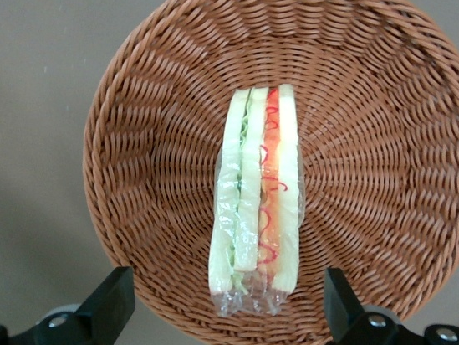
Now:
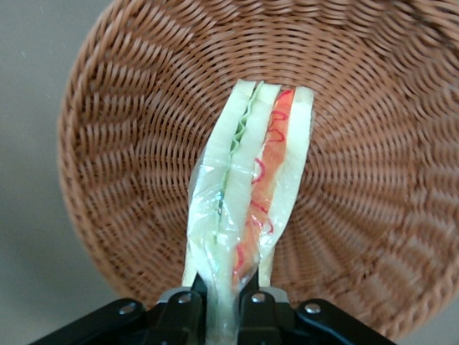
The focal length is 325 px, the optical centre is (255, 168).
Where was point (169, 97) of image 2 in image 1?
[184, 108]
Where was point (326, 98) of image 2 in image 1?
[327, 109]
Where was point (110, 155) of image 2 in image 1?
[129, 162]
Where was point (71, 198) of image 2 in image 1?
[94, 201]
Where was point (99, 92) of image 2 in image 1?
[123, 104]
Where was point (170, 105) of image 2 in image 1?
[185, 116]
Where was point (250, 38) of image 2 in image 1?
[258, 56]
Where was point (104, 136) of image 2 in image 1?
[124, 144]
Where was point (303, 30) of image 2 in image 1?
[306, 50]
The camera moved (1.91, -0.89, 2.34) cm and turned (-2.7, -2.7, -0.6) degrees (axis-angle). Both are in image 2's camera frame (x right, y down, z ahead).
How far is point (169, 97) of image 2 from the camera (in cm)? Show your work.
In image 1: (184, 108)
Lens distortion: small
Without the rotation = (184, 108) rotated by (2.7, 2.7, 0.6) degrees = (200, 92)
Disparity in x = 200 - 169 = 31 px
Pixels from centre = 200 - 255 = -55 px
Depth = (focal length * move right - pixels from centre * move ahead) / disparity = (325 * 1.91 - (-55) * 2.34) / 31 = (620.75 - (-128.7)) / 31 = 749.45 / 31 = 24.2 cm
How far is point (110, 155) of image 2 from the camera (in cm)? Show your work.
In image 1: (129, 162)
Lens distortion: small
Without the rotation = (129, 162) rotated by (2.7, 2.7, 0.6) degrees = (146, 146)
Disparity in x = 146 - 110 = 36 px
Pixels from centre = 146 - 255 = -109 px
Depth = (focal length * move right - pixels from centre * move ahead) / disparity = (325 * 1.91 - (-109) * 2.34) / 36 = (620.75 - (-255.06)) / 36 = 875.81 / 36 = 24.3 cm
